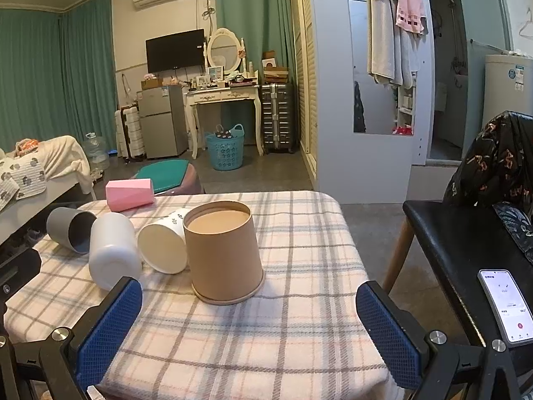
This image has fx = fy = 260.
**Question:** Edge to edge, how wide is the brown paper cup at (221, 240)?
**Answer:** 7.6cm

**Question:** Tell me which of the pink box at (123, 195) and the brown paper cup at (221, 240) sits nearer to the lens.
**Answer:** The brown paper cup

**Question:** How long is the brown paper cup at (221, 240) from one end to the other?
**Answer:** 11.8cm

